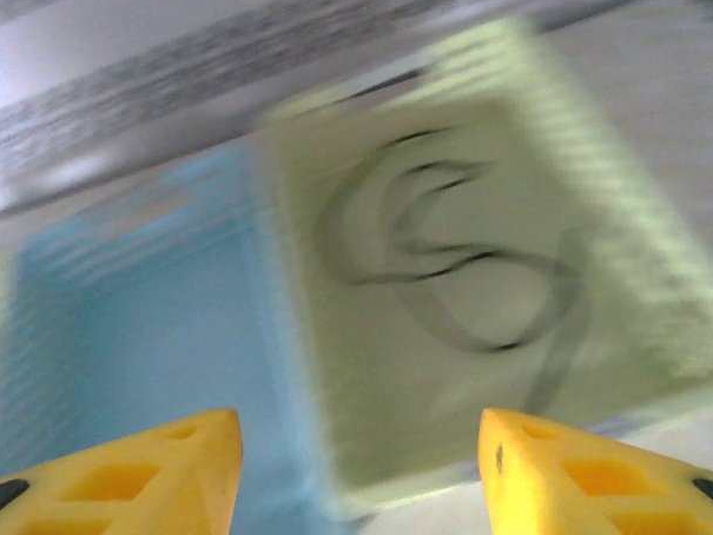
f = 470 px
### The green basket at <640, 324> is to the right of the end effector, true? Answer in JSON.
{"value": true}

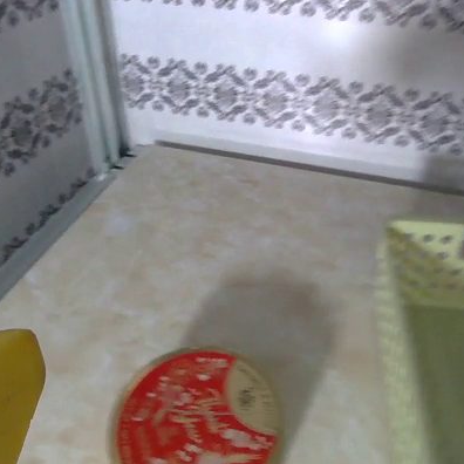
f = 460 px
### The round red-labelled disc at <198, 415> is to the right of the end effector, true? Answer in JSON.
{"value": false}

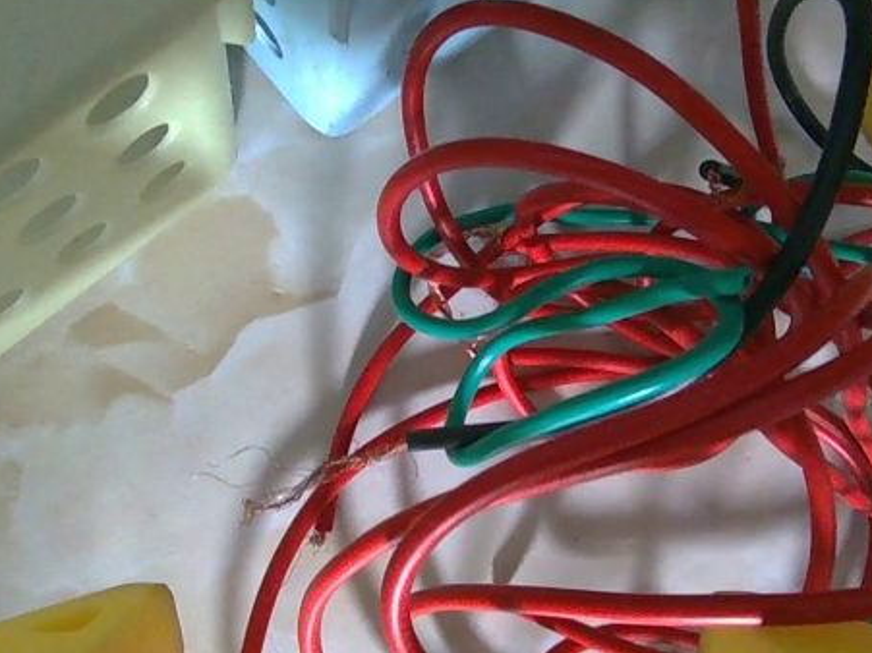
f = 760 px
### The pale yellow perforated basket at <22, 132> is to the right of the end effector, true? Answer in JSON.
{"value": false}

